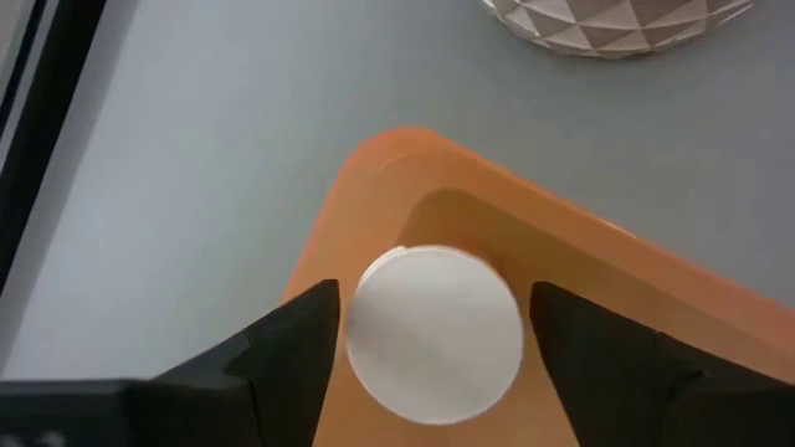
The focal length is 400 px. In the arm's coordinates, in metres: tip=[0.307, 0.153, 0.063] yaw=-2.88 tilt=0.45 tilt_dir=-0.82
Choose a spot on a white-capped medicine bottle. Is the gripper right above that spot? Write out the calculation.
White-capped medicine bottle: pixel (434, 329)
Spot straight below the gripper: (438, 297)
Gap right in the picture ~ 0.000 m
Gap up in the picture ~ -0.006 m
Picture right, in the arm's axes = (cos(yaw), sin(yaw)) = (cos(-2.88), sin(-2.88)) = (-0.966, -0.259)
Picture up, in the arm's axes = (-sin(yaw), cos(yaw)) = (0.259, -0.966)
Move = gap right * picture right + gap up * picture up = 0.000 * (-0.966, -0.259) + (-0.006) * (0.259, -0.966) = (-0.002, 0.006) m
New position = tip + move = (0.307, 0.153) + (-0.002, 0.006) = (0.305, 0.159) m
Length of the move = sqrt((-0.002)**2 + 0.006**2) = 0.006 m
Lined up (within 0.02 m)? 0.006 < 0.02, so yes
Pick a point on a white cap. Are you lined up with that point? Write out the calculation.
White cap: pixel (372, 335)
Spot straight below the gripper: (438, 297)
Gap right in the picture ~ -0.015 m
Gap up in the picture ~ -0.008 m
Picture right, in the arm's axes = (cos(yaw), sin(yaw)) = (cos(-2.88), sin(-2.88)) = (-0.966, -0.259)
Picture up, in the arm's axes = (-sin(yaw), cos(yaw)) = (0.259, -0.966)
Move = gap right * picture right + gap up * picture up = -0.015 * (-0.966, -0.259) + (-0.008) * (0.259, -0.966) = (0.012, 0.012) m
New position = tip + move = (0.307, 0.153) + (0.012, 0.012) = (0.319, 0.165) m
Length of the move = sqrt(0.012**2 + 0.012**2) = 0.017 m
Lined up (within 0.02 m)? 0.017 < 0.02, so yes
